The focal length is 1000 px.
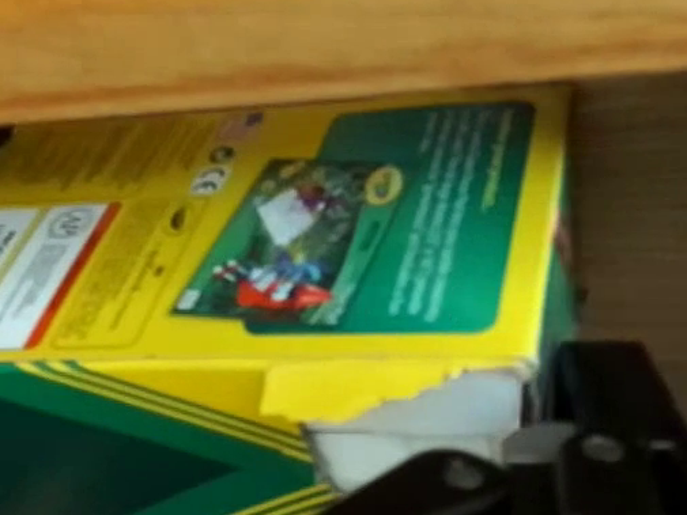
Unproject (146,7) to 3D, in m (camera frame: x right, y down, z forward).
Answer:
(-0.024, -0.031, 0.127)

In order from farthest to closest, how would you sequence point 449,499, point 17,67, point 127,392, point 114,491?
point 114,491 → point 127,392 → point 17,67 → point 449,499

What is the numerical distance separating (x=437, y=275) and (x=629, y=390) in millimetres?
35

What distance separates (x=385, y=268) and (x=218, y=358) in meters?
0.030

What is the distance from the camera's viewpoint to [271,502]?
0.586 feet

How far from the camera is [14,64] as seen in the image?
0.439 ft

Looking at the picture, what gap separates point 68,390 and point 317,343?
1.81 inches

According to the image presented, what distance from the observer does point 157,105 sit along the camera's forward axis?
0.134 meters

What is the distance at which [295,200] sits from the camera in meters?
0.181

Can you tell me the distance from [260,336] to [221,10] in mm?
55

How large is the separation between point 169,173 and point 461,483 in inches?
4.10

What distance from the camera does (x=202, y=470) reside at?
0.582 feet

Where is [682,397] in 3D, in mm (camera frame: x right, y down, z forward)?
(84, 35, 240)

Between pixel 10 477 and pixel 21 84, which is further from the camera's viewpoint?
pixel 10 477

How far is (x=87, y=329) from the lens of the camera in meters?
0.170

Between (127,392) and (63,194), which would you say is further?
(63,194)

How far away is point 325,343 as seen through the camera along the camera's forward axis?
153 millimetres

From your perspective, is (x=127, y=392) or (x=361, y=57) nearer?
(x=361, y=57)

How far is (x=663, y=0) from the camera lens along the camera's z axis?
10.8cm

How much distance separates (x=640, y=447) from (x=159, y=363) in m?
0.076

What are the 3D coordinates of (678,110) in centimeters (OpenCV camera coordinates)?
(6.4, -2.8, 18.9)

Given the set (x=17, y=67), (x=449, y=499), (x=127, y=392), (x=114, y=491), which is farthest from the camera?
(x=114, y=491)

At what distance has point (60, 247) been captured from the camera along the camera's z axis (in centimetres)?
19.0
